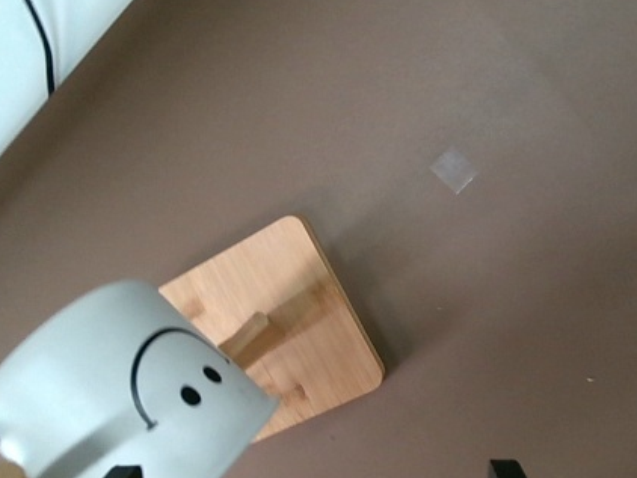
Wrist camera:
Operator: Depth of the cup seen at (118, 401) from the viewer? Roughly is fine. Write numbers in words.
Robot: twenty-two centimetres
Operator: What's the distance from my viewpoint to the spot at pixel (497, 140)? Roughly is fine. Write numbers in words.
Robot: forty-three centimetres
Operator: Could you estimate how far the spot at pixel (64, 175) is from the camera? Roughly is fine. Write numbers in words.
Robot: fifty-six centimetres
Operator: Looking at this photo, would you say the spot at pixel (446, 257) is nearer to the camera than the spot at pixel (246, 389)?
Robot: no
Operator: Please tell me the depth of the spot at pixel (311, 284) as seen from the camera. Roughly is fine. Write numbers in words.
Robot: forty-eight centimetres
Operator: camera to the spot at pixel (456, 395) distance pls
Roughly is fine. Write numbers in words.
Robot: forty-seven centimetres
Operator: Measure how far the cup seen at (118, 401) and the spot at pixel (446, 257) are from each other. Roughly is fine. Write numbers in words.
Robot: thirty centimetres
